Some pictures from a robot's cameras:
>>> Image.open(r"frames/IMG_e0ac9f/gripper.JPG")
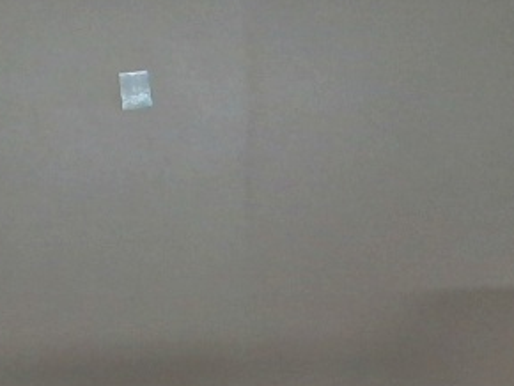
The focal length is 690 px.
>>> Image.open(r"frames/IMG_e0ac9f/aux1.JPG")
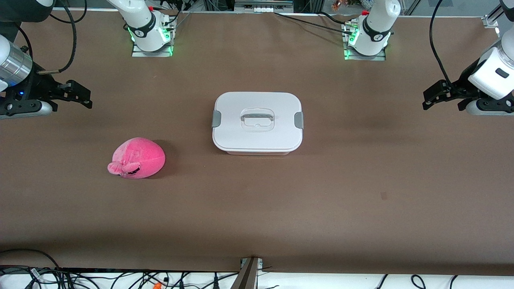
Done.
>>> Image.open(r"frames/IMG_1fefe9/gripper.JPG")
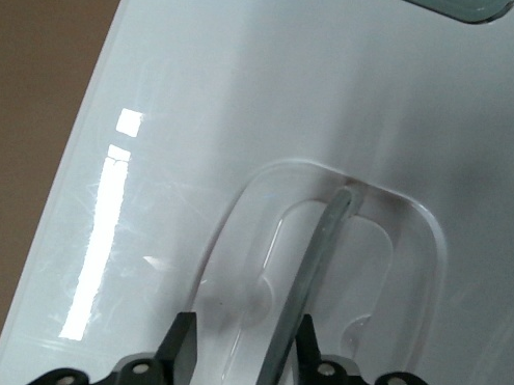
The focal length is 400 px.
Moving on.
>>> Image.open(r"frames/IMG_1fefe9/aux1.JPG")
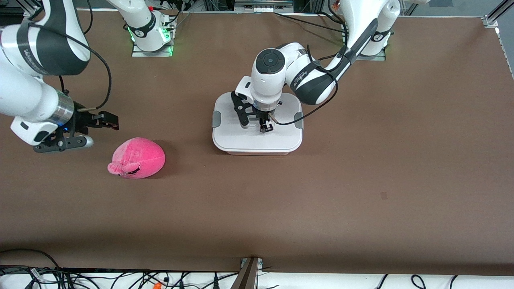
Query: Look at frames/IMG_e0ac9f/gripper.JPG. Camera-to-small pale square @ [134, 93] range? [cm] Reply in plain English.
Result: Roughly 56.7cm from the viewpoint.
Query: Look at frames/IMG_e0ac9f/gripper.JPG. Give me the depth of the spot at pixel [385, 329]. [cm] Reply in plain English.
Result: The depth is 59.1cm.
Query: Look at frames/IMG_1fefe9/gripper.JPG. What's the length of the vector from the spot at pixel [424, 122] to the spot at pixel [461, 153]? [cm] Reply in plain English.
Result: Just about 2.0cm.
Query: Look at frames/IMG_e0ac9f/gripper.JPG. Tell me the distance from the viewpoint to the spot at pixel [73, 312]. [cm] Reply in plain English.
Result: Maybe 55.8cm.
